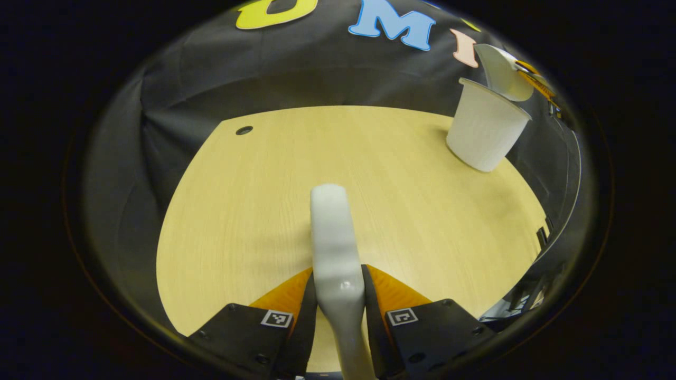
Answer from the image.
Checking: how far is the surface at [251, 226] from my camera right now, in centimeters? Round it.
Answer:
about 24 centimeters
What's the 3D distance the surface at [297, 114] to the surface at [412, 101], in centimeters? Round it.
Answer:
about 47 centimeters
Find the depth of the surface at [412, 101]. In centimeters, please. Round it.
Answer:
about 57 centimeters
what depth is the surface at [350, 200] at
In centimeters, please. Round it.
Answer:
about 28 centimeters
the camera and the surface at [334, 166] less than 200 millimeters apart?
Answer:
no
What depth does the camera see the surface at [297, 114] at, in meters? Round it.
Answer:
about 0.51 meters
